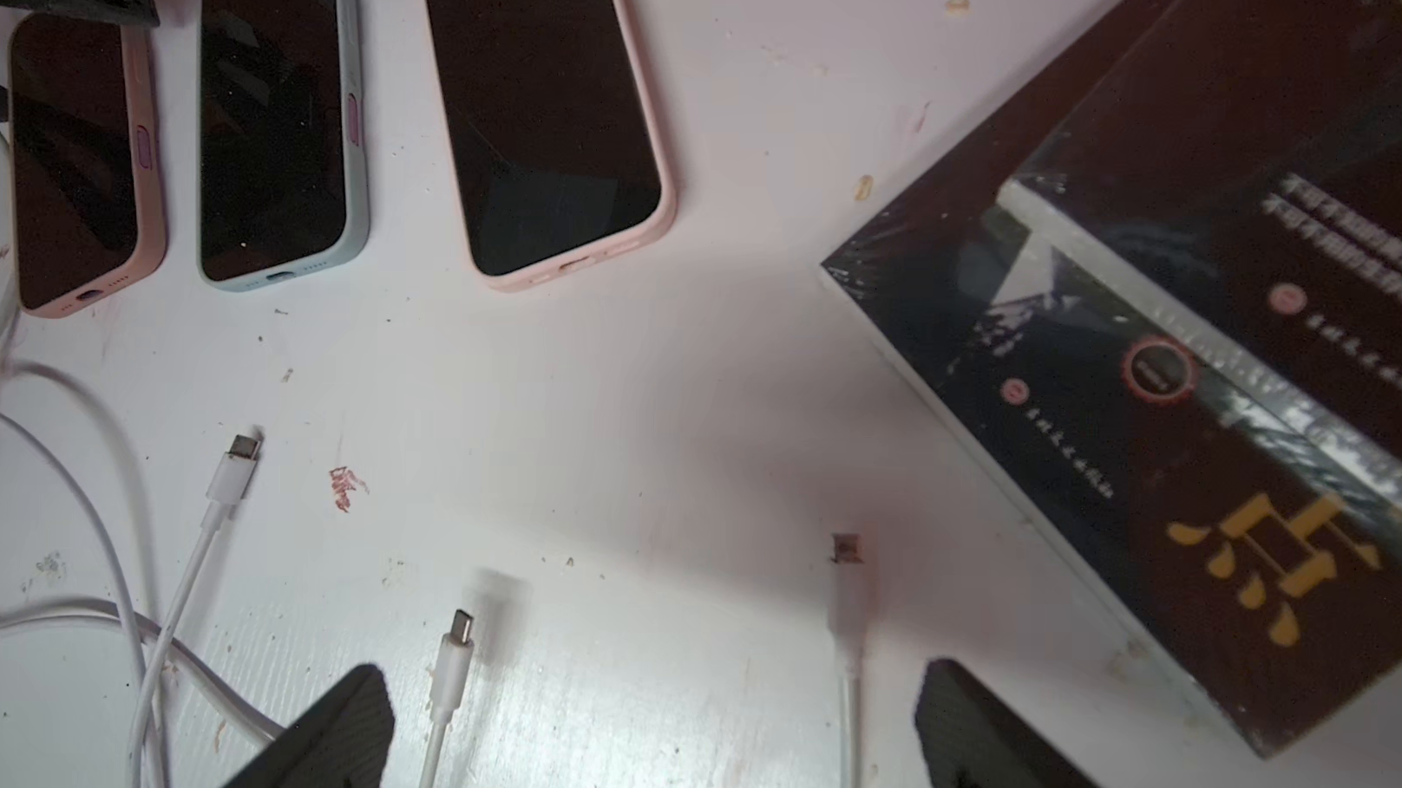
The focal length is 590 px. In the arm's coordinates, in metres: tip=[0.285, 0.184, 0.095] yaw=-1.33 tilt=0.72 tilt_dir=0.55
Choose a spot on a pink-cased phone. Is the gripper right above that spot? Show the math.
Pink-cased phone: pixel (144, 261)
Spot straight below the gripper: (719, 613)
Offset right in the image ≈ -0.234 m
Offset up in the image ≈ 0.119 m
Image right, in the arm's axes = (cos(yaw), sin(yaw)) = (cos(-1.33), sin(-1.33)) = (0.238, -0.971)
Image up, in the arm's axes = (-sin(yaw), cos(yaw)) = (0.971, 0.238)
Move = offset right · image right + offset up · image up = -0.234 · (0.238, -0.971) + 0.119 · (0.971, 0.238) = (0.060, 0.256) m
Target = tip + move = (0.285, 0.184) + (0.060, 0.256) = (0.345, 0.440) m
Distance to move = √(0.060² + 0.256²) = 0.263 m
Lined up (within 0.02 m)? 0.263 ≥ 0.02, so no
